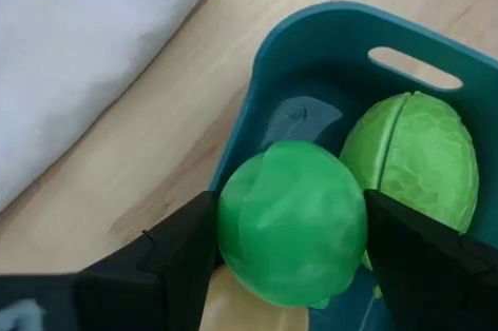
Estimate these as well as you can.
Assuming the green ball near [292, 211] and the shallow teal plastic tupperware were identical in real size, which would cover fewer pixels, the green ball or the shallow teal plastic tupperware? the shallow teal plastic tupperware
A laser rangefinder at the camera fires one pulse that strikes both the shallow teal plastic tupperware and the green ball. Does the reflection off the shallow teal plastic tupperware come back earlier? no
